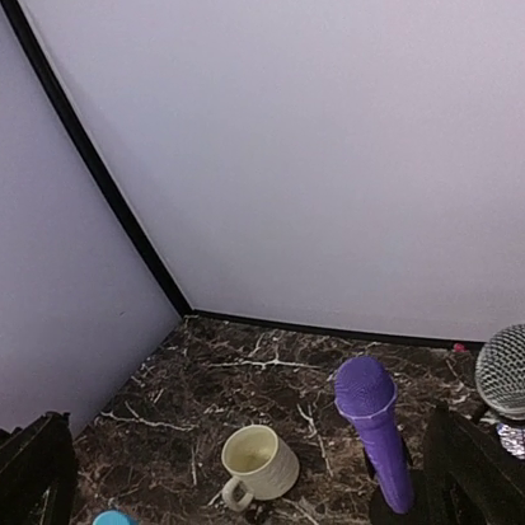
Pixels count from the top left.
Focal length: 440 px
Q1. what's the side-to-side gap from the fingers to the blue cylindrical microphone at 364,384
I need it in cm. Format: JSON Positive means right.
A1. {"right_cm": 8.5}

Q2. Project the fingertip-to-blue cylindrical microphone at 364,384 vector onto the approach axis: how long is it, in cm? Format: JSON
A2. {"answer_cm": 15.8}

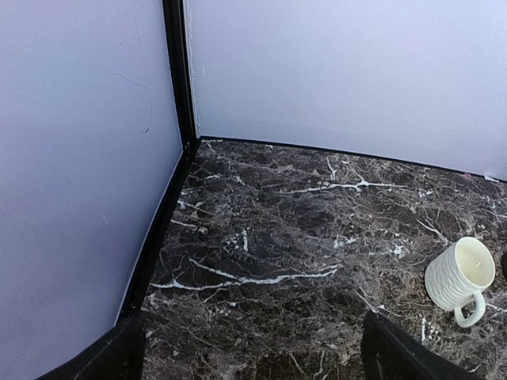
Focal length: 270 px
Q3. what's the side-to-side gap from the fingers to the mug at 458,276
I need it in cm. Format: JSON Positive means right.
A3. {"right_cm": 29.6}

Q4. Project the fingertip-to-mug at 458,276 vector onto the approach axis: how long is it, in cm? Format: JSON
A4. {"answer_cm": 15.6}

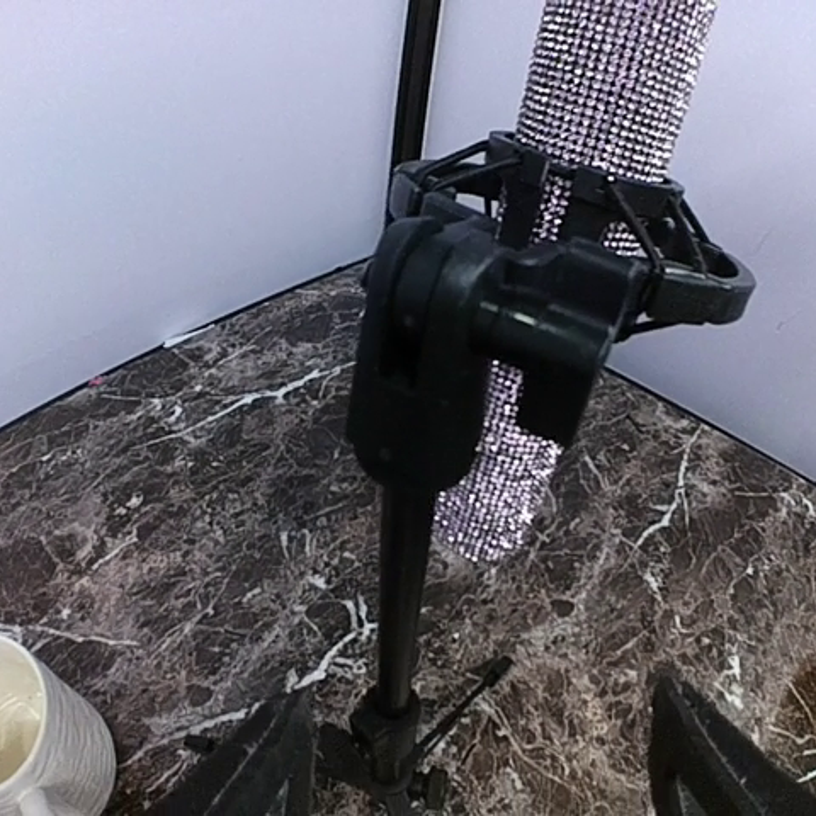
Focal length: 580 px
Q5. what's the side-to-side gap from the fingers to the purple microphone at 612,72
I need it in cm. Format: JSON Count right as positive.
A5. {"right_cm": 2.9}

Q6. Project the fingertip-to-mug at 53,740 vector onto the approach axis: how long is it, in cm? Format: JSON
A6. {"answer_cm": 5.0}

